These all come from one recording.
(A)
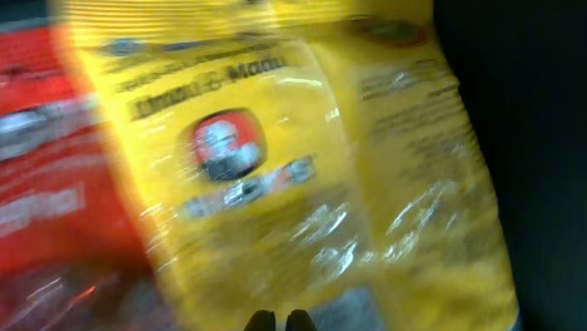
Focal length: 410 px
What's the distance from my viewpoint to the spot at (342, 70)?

10.5 centimeters

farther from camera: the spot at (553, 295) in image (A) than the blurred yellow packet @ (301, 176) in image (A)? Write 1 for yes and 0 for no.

1

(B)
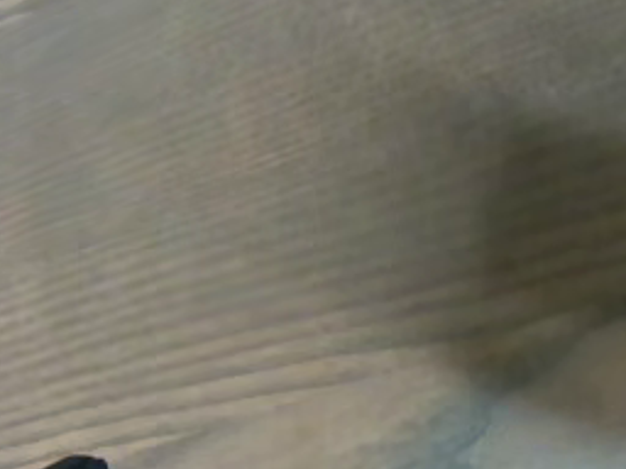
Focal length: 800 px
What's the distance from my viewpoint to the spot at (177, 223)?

28.8 centimeters

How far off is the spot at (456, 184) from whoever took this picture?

23.8 centimeters

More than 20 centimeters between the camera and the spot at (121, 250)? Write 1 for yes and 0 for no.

1

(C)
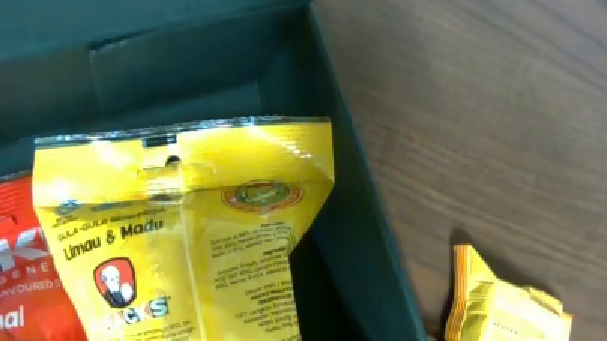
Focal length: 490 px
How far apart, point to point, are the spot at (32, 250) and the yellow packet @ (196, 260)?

6.5 centimeters

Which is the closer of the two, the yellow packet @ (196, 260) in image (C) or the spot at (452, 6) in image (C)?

The yellow packet @ (196, 260) in image (C)

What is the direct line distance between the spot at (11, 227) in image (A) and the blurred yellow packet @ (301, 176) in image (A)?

7.0 centimeters

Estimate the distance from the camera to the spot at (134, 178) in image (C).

15.4 centimeters

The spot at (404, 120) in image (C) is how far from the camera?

26.7 centimeters

